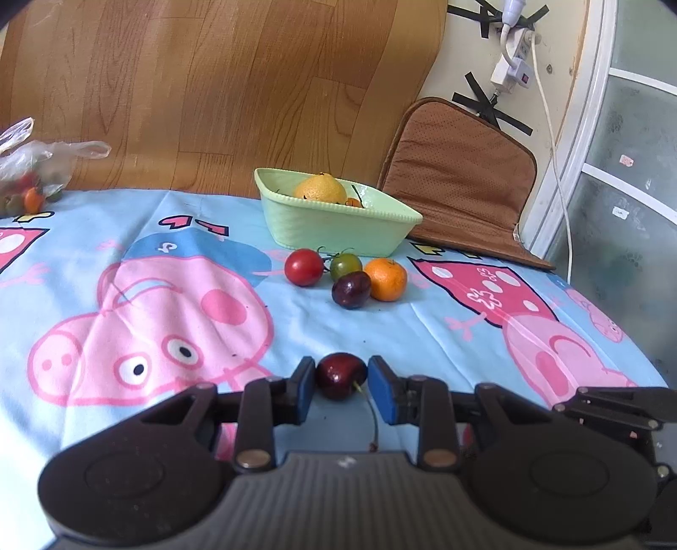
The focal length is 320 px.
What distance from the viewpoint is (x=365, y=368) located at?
0.150m

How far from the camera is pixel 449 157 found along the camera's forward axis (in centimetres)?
50.6

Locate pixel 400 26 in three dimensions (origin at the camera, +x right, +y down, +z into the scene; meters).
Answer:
(0.080, -0.396, 0.343)

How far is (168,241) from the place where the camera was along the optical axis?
0.811 ft

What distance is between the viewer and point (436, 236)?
0.436m

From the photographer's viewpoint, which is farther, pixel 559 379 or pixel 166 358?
pixel 559 379

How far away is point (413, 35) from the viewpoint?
13.98 inches

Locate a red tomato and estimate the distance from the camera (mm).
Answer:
(304, 267), 233 mm

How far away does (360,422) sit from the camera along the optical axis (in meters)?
0.149

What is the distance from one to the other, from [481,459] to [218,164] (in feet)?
1.583

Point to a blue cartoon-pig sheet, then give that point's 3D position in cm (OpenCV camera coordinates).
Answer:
[381, 330], at (2.4, 2.8, 22.1)

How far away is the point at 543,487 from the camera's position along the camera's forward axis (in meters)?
0.044

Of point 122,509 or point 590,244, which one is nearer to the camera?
point 122,509

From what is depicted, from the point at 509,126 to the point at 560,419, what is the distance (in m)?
0.655

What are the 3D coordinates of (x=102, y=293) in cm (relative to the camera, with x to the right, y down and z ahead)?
(-16.4, 0.2, 16.5)

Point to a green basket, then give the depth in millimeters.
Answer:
(334, 228), 290 millimeters

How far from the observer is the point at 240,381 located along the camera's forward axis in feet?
0.486

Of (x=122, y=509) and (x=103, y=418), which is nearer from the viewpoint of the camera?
(x=122, y=509)

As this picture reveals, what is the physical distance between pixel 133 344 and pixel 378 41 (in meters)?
0.478

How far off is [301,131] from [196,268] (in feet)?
1.024
